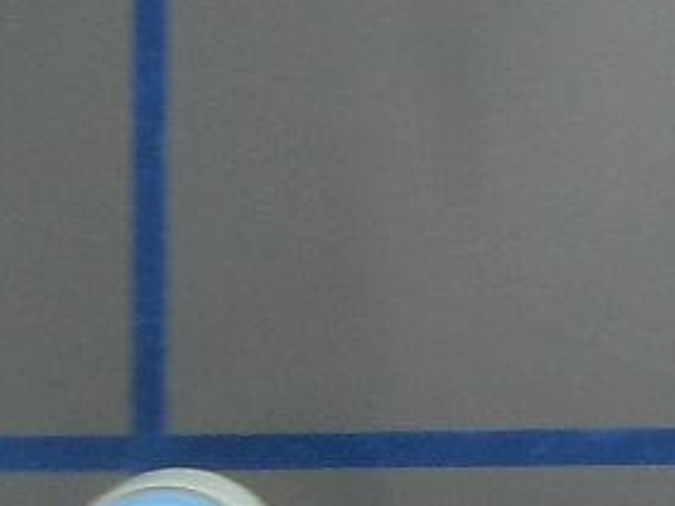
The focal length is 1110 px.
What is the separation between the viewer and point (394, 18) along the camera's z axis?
301 mm

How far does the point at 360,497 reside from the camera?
31.2 centimetres

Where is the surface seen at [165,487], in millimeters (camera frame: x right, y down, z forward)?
(-45, 61, 309)

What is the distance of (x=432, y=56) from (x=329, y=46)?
2.9cm

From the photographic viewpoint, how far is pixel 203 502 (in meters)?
0.301

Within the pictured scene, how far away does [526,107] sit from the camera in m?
0.297

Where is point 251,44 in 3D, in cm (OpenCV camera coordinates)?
(-2.4, -5.8, 30.8)

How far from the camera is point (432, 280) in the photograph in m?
0.304

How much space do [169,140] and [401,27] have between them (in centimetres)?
7.1

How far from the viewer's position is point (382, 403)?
12.17 inches

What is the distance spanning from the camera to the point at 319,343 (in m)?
0.311

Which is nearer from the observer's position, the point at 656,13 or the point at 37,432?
the point at 656,13

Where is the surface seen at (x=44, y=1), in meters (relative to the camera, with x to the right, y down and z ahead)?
(-0.081, -0.071, 0.317)

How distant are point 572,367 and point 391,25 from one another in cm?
10.5

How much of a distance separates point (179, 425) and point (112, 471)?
0.023 m

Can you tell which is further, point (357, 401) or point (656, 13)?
point (357, 401)

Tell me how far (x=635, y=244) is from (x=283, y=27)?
0.113m

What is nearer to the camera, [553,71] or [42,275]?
[553,71]

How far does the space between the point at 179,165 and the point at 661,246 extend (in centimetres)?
13.4

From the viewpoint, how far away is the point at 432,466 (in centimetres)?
30.8

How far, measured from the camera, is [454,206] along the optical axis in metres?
0.302
